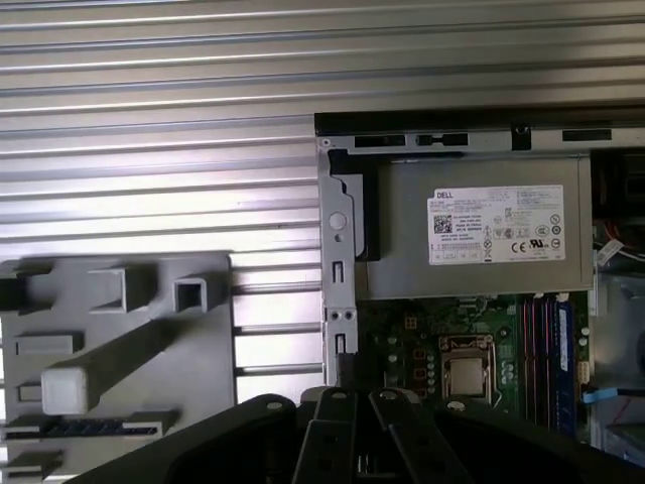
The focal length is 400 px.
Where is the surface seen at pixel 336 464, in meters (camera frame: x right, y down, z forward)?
(0.003, 0.042, 0.077)

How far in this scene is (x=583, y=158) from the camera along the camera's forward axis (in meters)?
0.223

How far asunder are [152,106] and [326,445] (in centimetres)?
37.5

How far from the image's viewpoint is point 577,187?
0.224 m

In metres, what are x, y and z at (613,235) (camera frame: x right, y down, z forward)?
(0.248, -0.009, 0.337)

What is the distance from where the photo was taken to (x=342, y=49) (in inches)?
14.59

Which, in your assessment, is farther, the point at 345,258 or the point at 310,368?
the point at 310,368

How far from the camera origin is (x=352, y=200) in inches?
8.19

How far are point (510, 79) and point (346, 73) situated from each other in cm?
15.4

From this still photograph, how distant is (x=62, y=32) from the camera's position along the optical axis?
373mm

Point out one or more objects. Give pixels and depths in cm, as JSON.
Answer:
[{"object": "grey fixture tray", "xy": [203, 334], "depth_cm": 37.6}]

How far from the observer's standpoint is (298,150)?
14.75 inches

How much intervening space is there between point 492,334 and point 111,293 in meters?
0.360

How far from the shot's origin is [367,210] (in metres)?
0.211

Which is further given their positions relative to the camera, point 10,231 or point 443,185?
point 10,231

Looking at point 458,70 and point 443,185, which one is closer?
point 443,185

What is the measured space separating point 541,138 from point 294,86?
9.20 inches

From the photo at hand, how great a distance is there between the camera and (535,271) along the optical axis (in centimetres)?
22.4
